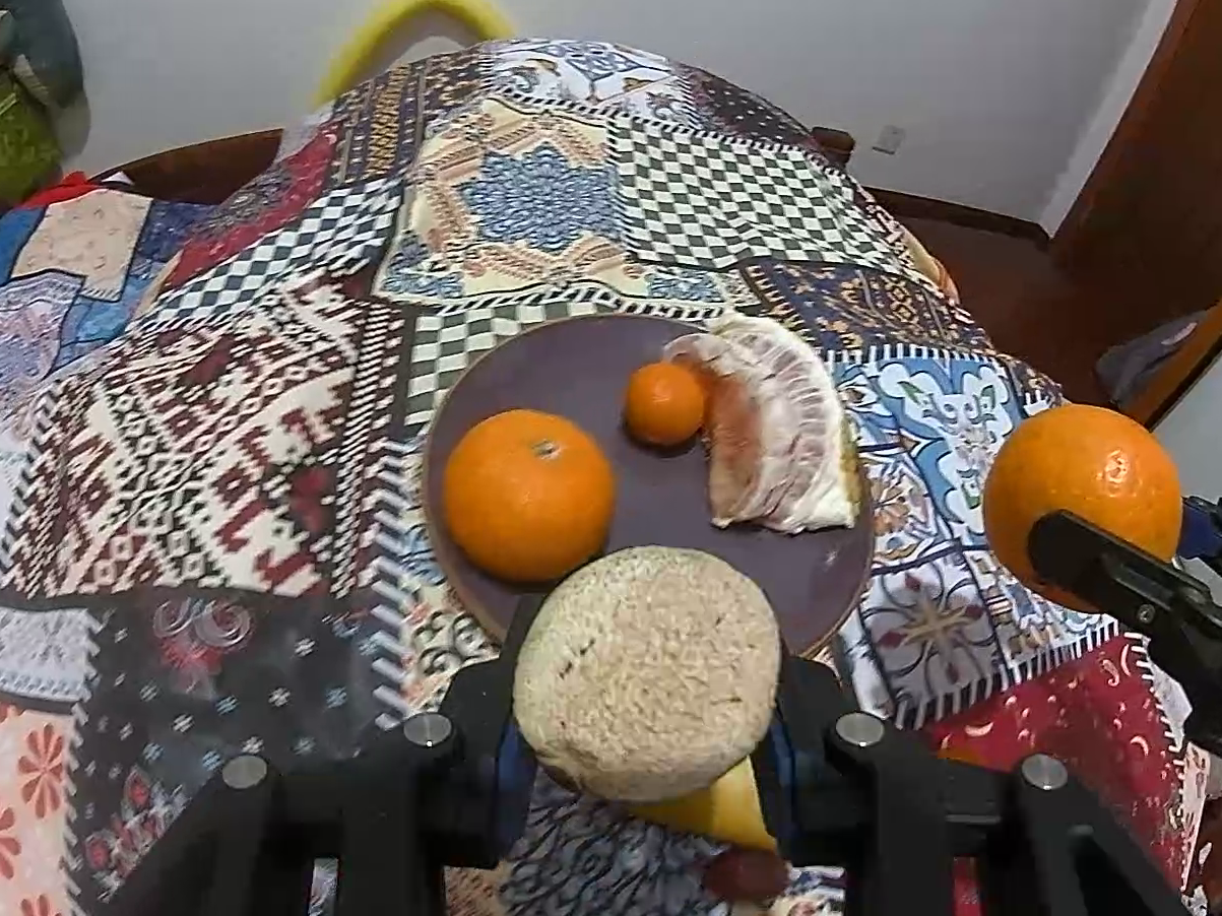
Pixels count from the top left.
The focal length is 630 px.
> If a crop box centered on the large mandarin at [529, 493] were slid until it was centered on the peeled pomelo wedge, would it slide left or right?
right
> If the large mandarin at [529, 493] were turned to face the peeled pomelo wedge, would it be facing to the right or left in the photo?
right
